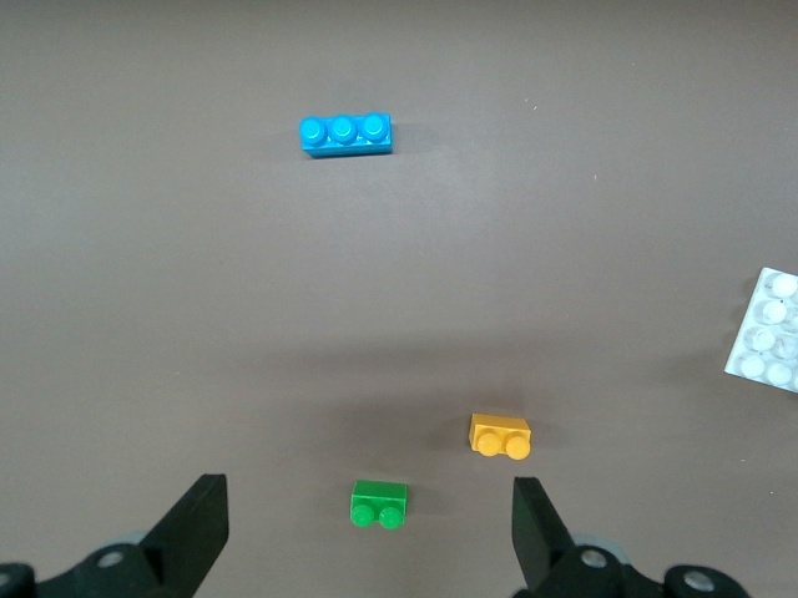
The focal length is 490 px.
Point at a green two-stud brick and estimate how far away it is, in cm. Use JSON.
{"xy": [378, 503], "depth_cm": 55.0}
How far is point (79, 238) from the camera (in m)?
0.553
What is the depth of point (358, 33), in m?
0.516
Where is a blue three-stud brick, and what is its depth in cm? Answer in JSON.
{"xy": [347, 133], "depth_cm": 47.9}
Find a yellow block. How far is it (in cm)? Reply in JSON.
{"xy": [499, 436], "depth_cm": 52.9}
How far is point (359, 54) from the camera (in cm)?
51.9
